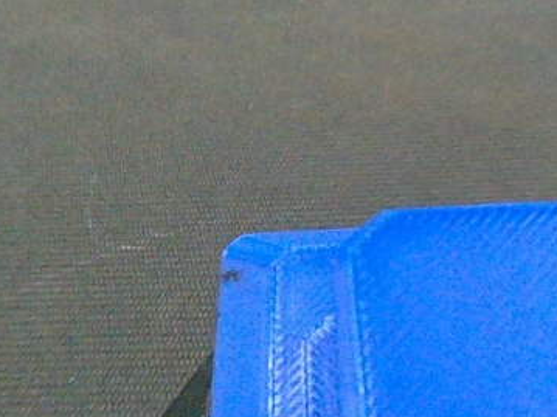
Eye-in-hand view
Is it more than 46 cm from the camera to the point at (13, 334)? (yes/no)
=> No.
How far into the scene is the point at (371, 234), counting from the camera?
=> About 6.4 cm.
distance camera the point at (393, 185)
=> About 21.0 cm.
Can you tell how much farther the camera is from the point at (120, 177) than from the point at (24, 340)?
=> About 4.1 cm.
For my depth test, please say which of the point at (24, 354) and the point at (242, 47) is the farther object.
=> The point at (242, 47).
